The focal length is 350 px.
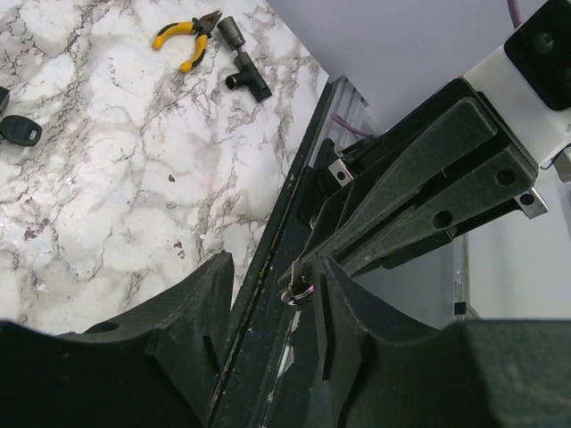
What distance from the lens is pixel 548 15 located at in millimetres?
139

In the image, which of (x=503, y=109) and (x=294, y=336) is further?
(x=294, y=336)

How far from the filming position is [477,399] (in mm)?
33

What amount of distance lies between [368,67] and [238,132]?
38.3cm

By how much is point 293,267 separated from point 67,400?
0.126m

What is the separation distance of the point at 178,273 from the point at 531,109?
0.337 meters

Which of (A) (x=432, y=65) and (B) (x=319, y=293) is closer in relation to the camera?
(B) (x=319, y=293)

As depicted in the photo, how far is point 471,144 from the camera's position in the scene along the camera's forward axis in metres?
0.157

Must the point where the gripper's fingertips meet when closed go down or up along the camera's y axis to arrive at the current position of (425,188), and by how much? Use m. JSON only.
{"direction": "up", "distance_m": 0.033}

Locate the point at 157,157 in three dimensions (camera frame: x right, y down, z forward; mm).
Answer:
(-151, -70, 403)

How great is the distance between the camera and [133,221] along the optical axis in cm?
36.1

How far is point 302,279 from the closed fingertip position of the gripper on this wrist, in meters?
0.024

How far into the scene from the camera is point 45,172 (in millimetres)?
319

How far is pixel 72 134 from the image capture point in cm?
34.5

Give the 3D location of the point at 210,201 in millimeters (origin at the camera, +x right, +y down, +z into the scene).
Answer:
(-98, -22, 435)

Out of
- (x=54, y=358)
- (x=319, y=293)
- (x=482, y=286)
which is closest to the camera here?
(x=54, y=358)

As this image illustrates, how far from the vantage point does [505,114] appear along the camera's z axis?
16.5 centimetres

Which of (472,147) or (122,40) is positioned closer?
(472,147)

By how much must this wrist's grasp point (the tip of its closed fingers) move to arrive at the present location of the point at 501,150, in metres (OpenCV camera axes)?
(0.103, -0.049, 0.007)

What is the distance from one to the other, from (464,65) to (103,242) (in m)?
0.704

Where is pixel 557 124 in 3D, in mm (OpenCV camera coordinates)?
(123, -43, 159)

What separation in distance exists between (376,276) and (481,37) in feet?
1.569

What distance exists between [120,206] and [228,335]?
0.185 m

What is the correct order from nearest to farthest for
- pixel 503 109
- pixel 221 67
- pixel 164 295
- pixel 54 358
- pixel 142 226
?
pixel 54 358
pixel 164 295
pixel 503 109
pixel 142 226
pixel 221 67

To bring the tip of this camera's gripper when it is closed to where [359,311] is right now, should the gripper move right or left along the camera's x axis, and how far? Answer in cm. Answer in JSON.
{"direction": "right", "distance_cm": 2.4}

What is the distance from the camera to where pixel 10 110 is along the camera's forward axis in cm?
31.4

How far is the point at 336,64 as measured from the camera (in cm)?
74.4
